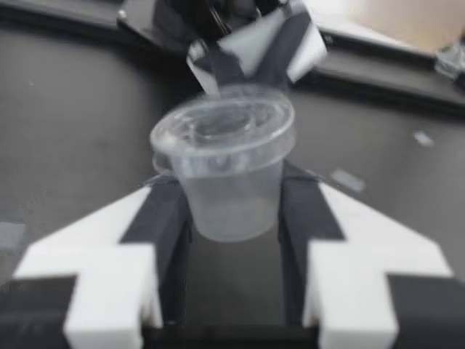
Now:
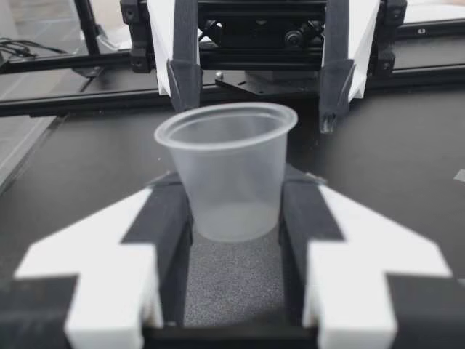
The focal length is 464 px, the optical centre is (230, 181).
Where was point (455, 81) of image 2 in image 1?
[345, 85]
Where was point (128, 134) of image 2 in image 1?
out of view
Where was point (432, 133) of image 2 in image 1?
[317, 126]
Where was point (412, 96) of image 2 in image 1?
[305, 88]
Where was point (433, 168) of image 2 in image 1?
[312, 159]
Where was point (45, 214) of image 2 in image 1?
out of view
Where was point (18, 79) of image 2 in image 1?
out of view
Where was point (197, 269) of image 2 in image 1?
[46, 207]
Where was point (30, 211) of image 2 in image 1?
out of view
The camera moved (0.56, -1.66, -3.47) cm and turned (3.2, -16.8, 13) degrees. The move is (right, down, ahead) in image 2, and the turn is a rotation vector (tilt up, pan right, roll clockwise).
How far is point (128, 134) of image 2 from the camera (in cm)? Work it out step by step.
Same point in image 1: out of view, so can't triangulate
Depth ≈ 56.4 cm
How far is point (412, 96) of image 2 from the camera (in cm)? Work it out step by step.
Same point in image 1: (305, 88)
Lens distortion: small
With the camera's turn undone = (305, 88) rotated by (-3.2, 16.8, -13) degrees = (430, 76)
Disparity in y = 76 - 96 = -20 px
Pixels from centre = 76 - 181 = -105 px
Depth = (focal length * move down - pixels from centre * move ahead) / disparity = (464 * (-1.66) - (-105) * (-3.47)) / (-20) = (-770.24 - 364.35) / (-20) = -1134.59 / (-20) = 56.7 cm
